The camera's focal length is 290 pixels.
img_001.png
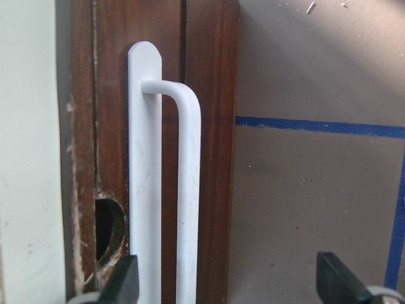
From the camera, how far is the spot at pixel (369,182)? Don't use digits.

twenty-six centimetres

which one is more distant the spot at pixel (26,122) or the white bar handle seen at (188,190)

the white bar handle seen at (188,190)

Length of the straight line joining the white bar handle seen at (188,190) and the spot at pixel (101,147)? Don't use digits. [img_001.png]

five centimetres

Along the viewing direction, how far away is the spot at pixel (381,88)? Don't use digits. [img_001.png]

twenty-five centimetres

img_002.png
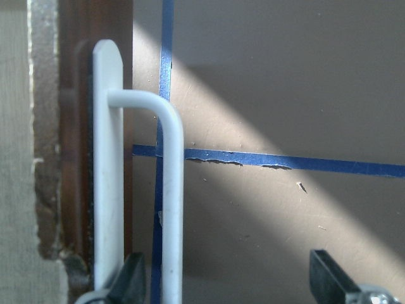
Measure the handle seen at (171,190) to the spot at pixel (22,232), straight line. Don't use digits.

eleven centimetres

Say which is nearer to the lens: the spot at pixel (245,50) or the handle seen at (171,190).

the handle seen at (171,190)

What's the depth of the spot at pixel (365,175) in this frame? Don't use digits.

twenty-four centimetres

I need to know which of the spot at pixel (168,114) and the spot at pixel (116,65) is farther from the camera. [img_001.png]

the spot at pixel (168,114)

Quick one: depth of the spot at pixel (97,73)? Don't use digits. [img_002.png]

eleven centimetres

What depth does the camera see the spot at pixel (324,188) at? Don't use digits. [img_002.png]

twenty-four centimetres

